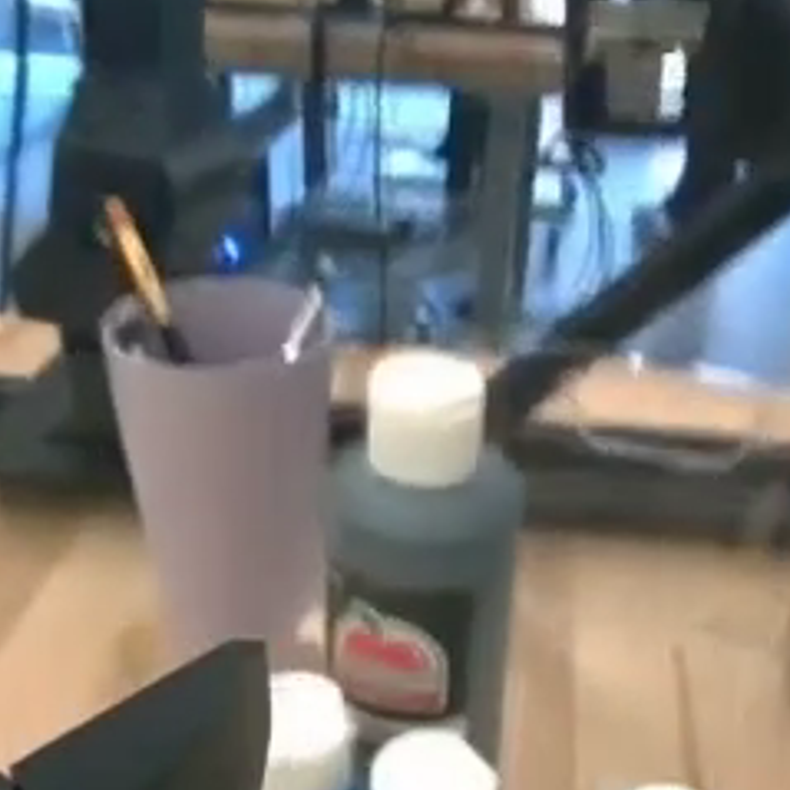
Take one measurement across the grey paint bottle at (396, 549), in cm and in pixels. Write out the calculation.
True span: about 4.4 cm
Edge pixels: (332, 543), (513, 562)
Span in the image = sqrt((513 - 332)^2 + (562 - 543)^2) = 182 px
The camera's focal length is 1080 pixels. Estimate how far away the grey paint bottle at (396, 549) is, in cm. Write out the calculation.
Distance = focal length * true span / span in the image = 1080 * 4.4 / 182 = 26.1 cm
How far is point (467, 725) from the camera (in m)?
0.263
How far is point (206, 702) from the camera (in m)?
0.089
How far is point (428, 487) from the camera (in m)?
0.244
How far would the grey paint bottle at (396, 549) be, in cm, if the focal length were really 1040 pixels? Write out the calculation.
Distance = focal length * true span / span in the image = 1040 * 4.4 / 182 = 25.1 cm
